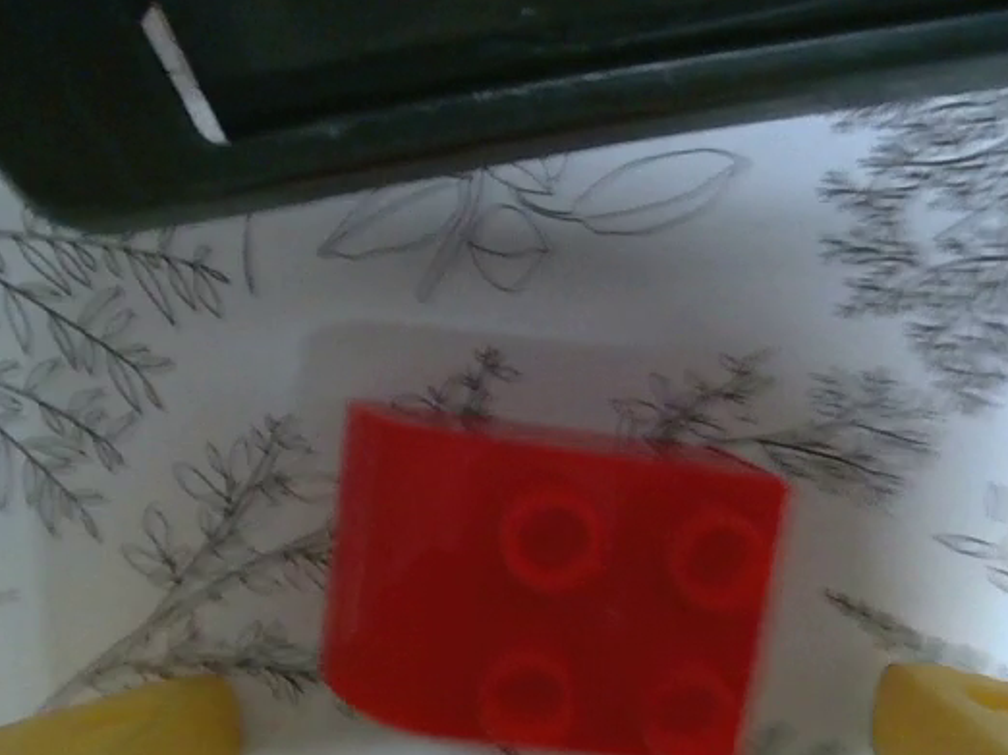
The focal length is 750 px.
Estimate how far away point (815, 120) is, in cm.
8.9
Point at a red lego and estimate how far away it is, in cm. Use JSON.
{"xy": [553, 611], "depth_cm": 7.5}
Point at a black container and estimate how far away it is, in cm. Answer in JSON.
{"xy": [591, 62], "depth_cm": 5.4}
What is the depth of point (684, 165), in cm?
8.9
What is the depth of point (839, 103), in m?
0.062
